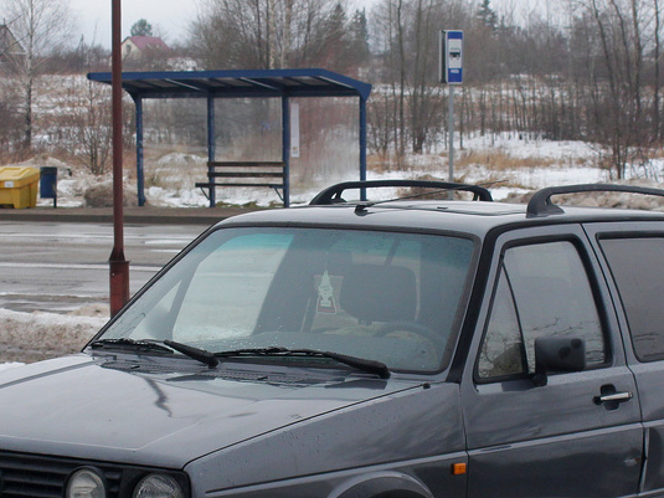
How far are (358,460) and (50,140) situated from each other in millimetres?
51853

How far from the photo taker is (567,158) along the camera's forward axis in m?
50.4

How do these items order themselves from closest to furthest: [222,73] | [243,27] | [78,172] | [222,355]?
[222,355], [222,73], [78,172], [243,27]

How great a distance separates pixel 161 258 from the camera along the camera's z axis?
831 inches

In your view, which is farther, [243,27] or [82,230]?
[243,27]

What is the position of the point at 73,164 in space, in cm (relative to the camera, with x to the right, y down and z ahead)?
(-759, -248, 4229)

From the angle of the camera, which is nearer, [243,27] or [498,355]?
[498,355]

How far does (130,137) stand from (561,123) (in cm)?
2607

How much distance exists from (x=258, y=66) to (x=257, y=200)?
2408cm

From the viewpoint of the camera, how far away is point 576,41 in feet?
207

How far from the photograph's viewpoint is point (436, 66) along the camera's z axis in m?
59.2

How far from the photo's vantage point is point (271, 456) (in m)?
4.02

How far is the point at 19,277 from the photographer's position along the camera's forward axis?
61.9 feet

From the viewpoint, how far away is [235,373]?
15.5ft

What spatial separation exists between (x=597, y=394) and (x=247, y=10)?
52.7 meters

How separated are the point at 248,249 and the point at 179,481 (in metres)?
1.70

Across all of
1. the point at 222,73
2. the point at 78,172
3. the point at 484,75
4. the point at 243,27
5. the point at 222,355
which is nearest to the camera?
the point at 222,355

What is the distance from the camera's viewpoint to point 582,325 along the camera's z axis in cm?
527

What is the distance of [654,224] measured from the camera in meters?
5.87

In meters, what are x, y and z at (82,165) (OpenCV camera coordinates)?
(-7.27, -2.42, 41.95)

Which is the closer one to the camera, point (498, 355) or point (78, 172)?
point (498, 355)

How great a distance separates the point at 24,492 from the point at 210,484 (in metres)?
0.58

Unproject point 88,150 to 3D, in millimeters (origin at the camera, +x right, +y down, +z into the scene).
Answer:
(-7094, -2857, 41982)
